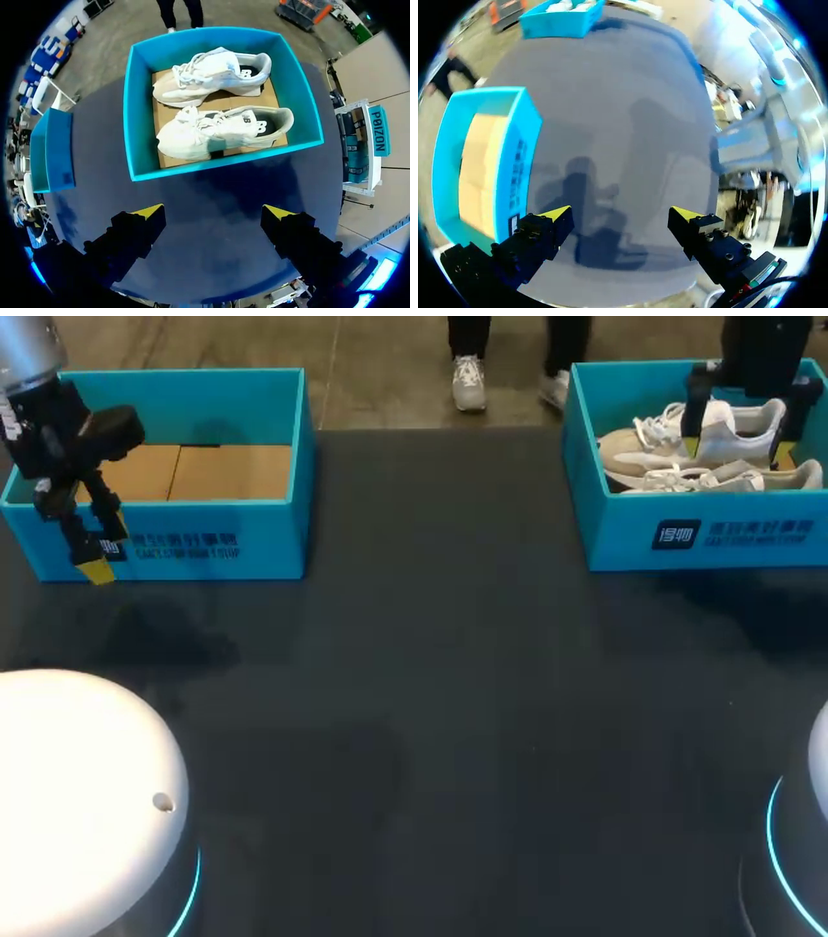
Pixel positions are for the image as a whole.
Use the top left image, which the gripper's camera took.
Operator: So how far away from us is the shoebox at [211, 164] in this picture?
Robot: Around 196mm.
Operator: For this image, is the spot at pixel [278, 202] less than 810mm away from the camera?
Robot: Yes.
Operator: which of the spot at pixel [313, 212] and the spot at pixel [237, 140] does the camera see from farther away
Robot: The spot at pixel [313, 212].
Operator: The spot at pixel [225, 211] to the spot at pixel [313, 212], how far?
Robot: Around 338mm.
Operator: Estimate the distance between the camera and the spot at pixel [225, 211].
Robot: Around 339mm.
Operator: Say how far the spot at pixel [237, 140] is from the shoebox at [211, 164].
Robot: Around 77mm.
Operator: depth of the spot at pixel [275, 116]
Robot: Around 262mm.
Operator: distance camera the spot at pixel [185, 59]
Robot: Around 293mm.
